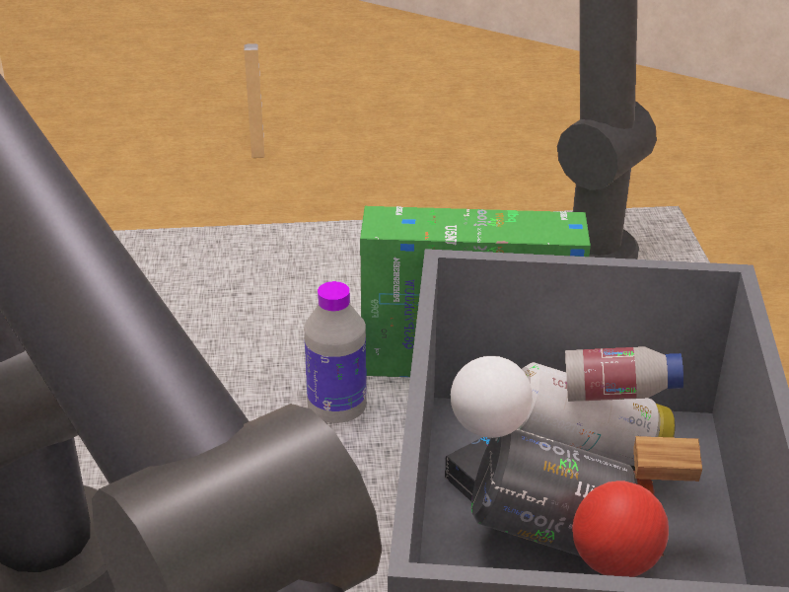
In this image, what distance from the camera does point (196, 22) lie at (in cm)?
402.8

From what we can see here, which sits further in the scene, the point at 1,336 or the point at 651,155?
the point at 651,155

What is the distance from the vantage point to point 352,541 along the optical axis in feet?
2.019

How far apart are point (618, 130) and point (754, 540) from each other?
18.63 inches

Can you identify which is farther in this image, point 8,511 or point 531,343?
point 531,343

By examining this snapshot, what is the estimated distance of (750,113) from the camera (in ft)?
11.459

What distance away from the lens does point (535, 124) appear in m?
3.431

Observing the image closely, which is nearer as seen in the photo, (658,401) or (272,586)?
(272,586)

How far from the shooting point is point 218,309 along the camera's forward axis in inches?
52.80

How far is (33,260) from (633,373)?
1.770ft

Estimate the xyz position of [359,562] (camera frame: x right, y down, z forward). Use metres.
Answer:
(-0.018, 0.137, 0.623)

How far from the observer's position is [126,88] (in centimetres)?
361.3

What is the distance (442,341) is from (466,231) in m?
0.109

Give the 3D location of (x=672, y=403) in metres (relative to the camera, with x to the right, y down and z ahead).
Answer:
(0.272, 0.105, 1.193)

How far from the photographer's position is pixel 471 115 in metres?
3.474

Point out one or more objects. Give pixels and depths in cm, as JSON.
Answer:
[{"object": "block", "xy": [667, 459], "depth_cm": 99.7}]

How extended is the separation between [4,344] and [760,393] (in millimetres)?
598

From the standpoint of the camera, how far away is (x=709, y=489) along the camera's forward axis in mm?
1108
